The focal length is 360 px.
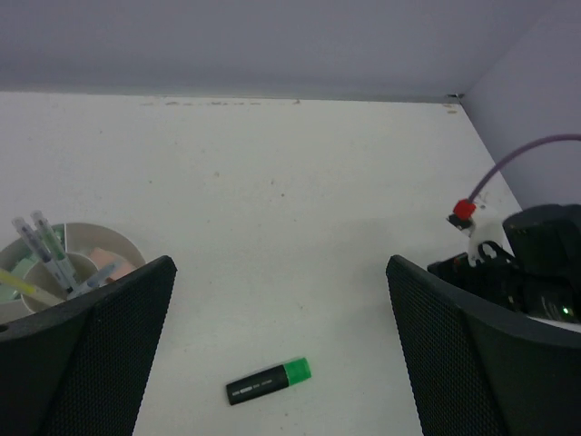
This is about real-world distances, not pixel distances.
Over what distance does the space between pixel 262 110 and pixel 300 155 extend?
0.112 m

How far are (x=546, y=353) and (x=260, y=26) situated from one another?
0.613 metres

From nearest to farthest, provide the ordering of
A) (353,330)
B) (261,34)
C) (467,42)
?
(353,330)
(261,34)
(467,42)

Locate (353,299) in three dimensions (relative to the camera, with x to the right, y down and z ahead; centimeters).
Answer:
(8.6, 11.8, 53.0)

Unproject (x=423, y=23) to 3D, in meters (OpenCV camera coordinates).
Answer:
(0.237, -0.367, 0.652)

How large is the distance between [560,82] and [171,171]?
77.0cm

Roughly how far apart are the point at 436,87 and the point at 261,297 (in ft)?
2.202

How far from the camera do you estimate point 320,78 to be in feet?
2.318

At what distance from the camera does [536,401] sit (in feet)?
0.209

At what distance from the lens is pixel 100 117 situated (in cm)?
53.0

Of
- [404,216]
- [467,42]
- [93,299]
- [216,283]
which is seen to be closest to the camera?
[93,299]

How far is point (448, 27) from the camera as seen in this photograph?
0.679 metres

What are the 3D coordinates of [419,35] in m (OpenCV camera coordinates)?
(0.239, -0.357, 0.677)

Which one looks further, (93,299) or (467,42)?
(467,42)

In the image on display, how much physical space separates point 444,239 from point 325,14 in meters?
0.440

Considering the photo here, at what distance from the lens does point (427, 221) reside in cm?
65.1

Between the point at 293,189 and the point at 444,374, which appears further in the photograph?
the point at 293,189

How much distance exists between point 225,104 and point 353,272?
36.4 centimetres

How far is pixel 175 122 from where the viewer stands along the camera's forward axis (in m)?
0.569

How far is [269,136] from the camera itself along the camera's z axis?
2.031 ft

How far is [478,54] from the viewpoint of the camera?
0.777 meters

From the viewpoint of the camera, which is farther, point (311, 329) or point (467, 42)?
point (467, 42)

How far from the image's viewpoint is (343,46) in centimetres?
65.0
